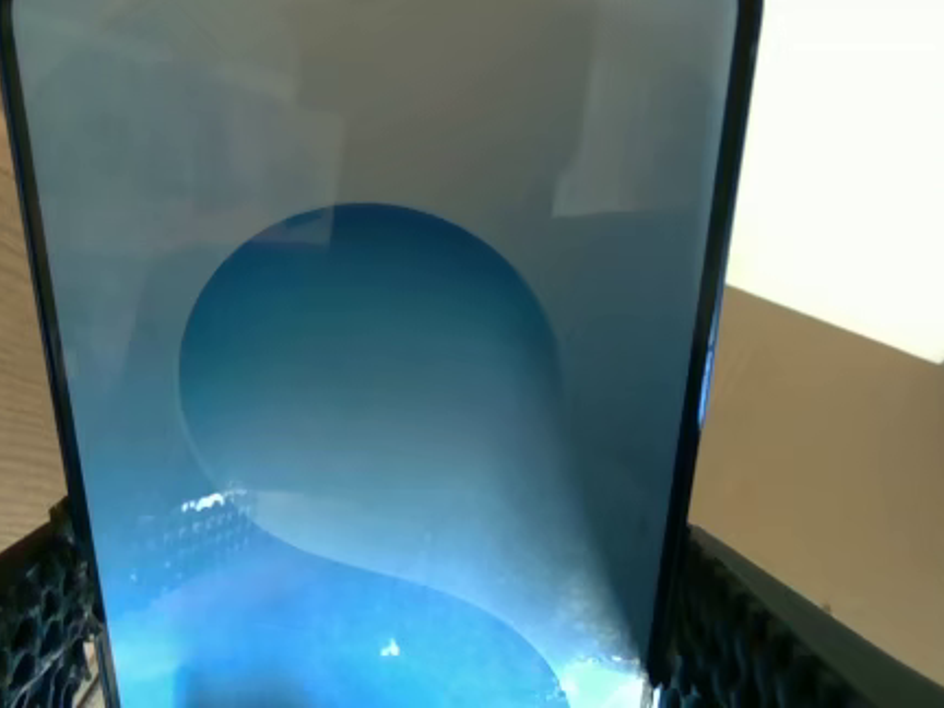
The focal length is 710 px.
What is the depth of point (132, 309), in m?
0.078
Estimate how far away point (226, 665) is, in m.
0.092
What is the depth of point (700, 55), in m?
0.067
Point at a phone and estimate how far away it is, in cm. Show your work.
Location: (376, 127)
Edges: (40, 314), (715, 314)
Span in the image = 715 - 40 = 675 px
Real span ≈ 7.4 cm
Distance = focal length · real span / span in the image = 710 · 7.4 / 675 = 7.8 cm
